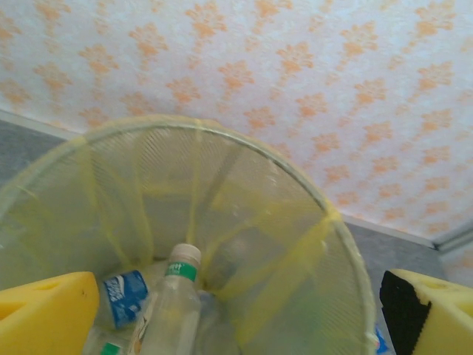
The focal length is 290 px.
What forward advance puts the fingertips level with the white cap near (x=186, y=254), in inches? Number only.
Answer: 9.1
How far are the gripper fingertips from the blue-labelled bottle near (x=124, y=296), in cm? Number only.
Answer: 32.1
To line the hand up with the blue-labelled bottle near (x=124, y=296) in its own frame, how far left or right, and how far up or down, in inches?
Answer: left 5.5, down 8.6
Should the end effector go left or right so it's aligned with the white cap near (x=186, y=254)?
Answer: left
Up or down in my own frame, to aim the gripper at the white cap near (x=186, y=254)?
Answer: down
